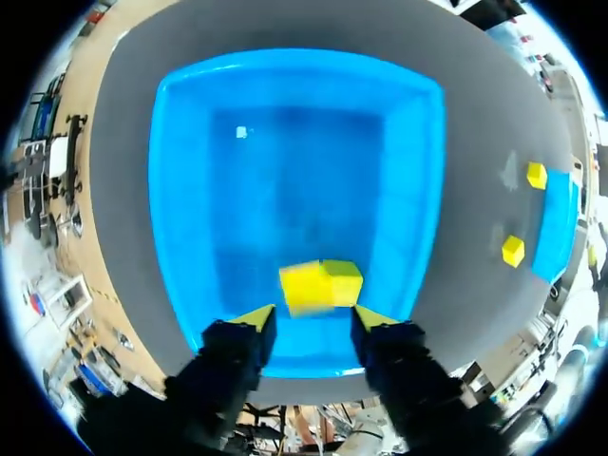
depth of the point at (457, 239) 19 centimetres
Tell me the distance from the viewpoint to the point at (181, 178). 11 centimetres
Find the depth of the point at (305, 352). 16 centimetres
